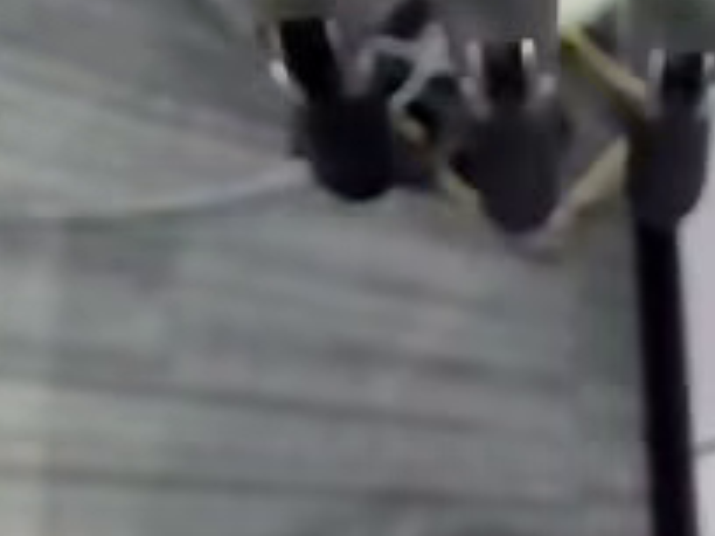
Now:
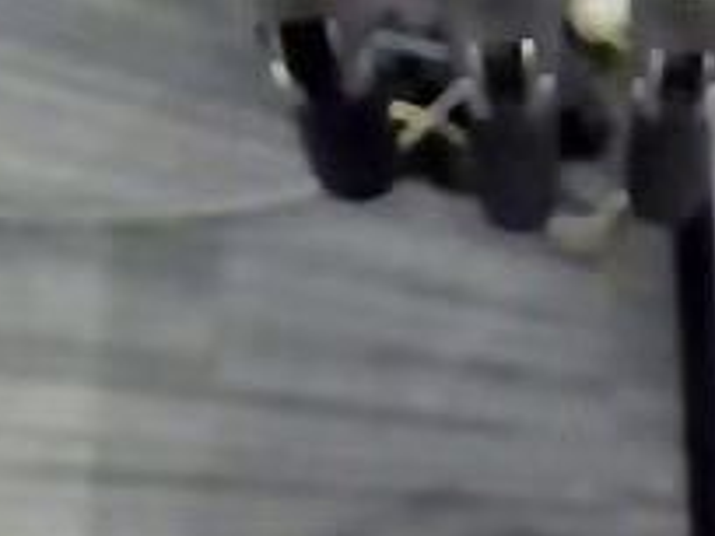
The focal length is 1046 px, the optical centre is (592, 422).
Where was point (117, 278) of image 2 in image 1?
[68, 275]
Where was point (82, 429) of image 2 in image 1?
[32, 427]
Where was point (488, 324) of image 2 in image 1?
[448, 321]
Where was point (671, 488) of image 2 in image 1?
[632, 485]
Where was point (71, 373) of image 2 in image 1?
[21, 371]
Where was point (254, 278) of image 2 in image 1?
[209, 275]
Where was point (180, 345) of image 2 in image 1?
[133, 343]
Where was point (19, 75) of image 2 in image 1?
out of view
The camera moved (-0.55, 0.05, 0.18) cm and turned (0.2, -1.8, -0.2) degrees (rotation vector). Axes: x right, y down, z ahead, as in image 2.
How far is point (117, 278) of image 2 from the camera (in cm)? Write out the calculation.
In image 1: (68, 275)
Lens distortion: small
With the camera's turn undone = (68, 275) rotated by (-0.2, 1.8, 0.2) degrees = (109, 279)
Shift in x = 109 - 117 = -8 px, too small to triangulate
Depth ~ 62.3 cm
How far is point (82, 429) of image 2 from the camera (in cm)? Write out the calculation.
In image 1: (32, 427)
Lens distortion: small
With the camera's turn undone = (32, 427) rotated by (-0.2, 1.8, 0.2) degrees = (74, 429)
Shift in x = 74 - 82 = -8 px, too small to triangulate
Depth ~ 59.5 cm
